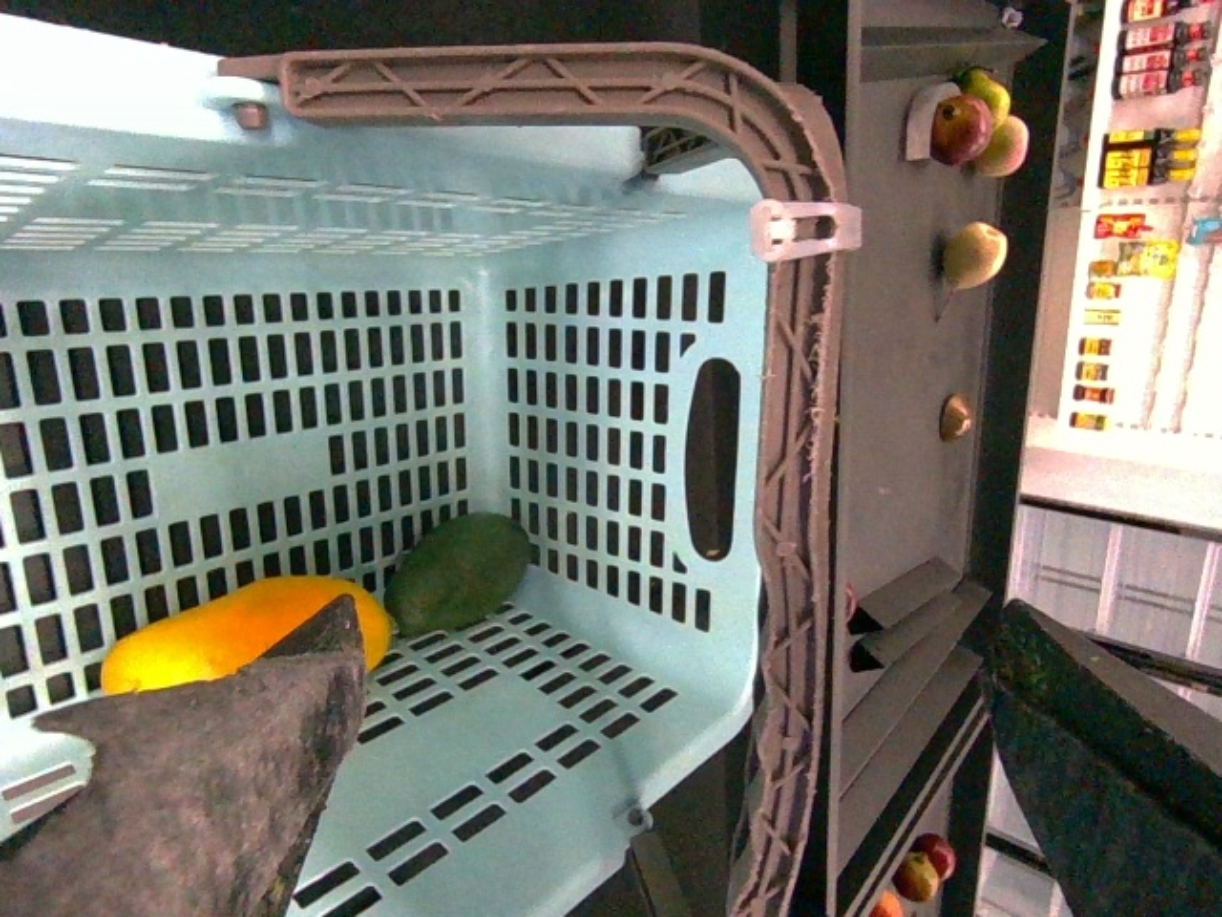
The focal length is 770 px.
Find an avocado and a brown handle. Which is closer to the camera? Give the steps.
Avocado: pixel (459, 568), depth ≈ 42.9 cm
Brown handle: pixel (795, 383), depth ≈ 15.6 cm
Compare the depths: 15.6 < 42.9
Answer: brown handle
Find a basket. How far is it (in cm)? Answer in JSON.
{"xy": [611, 365], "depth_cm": 41.5}
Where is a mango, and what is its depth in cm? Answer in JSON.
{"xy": [230, 631], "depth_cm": 34.1}
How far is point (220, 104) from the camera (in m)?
0.157
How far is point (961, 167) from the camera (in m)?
1.110
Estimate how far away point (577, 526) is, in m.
0.457
